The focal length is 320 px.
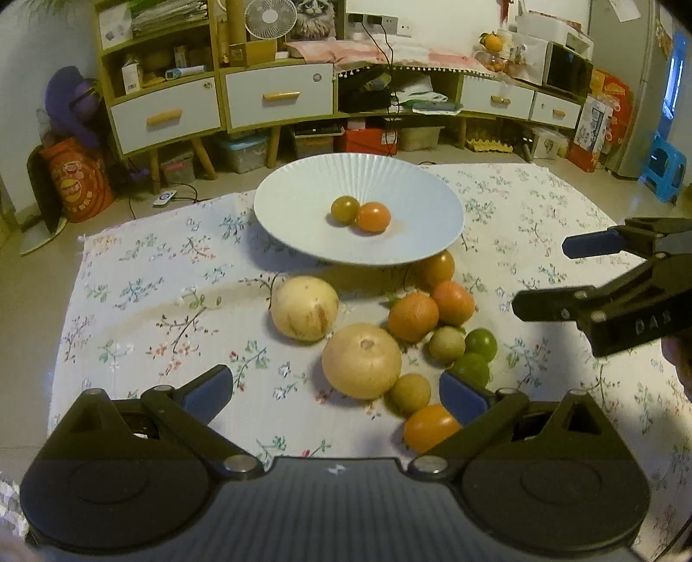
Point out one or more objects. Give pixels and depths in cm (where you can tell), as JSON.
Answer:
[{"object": "floral cloth", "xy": [143, 311], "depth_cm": 24.5}, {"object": "white ribbed plate", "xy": [303, 242]}, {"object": "greenish tangerine", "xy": [345, 209], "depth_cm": 32.0}]

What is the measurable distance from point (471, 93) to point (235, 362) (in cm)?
138.1

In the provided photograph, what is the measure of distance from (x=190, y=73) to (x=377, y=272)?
97.4 cm

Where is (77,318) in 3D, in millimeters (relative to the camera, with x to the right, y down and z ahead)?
(-252, 22, 240)

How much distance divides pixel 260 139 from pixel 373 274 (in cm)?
97.1

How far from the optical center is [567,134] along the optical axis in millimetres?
1342

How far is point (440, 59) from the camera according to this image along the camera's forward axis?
0.964m

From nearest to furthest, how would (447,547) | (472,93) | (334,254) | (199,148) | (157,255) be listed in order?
(447,547) < (334,254) < (157,255) < (199,148) < (472,93)

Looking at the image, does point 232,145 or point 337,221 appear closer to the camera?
point 337,221

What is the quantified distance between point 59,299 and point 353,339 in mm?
961

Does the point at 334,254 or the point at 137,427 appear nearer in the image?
the point at 137,427

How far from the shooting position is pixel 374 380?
18.7 cm

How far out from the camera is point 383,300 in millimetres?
272

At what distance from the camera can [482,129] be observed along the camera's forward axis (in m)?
1.329

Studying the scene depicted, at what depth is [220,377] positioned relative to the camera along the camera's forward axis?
0.399 ft

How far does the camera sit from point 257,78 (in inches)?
33.09

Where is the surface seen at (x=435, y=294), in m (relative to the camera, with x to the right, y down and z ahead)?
(0.077, -0.002, 0.243)

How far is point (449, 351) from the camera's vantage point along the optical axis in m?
0.219
